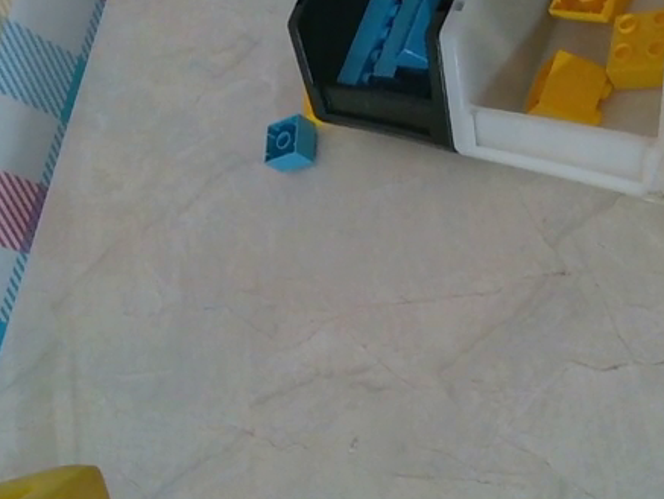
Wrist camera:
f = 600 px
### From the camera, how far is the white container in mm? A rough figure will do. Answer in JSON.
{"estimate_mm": 311}

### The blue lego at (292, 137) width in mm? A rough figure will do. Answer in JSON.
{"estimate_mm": 37}

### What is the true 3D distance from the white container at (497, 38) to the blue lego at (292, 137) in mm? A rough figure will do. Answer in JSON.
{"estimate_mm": 176}

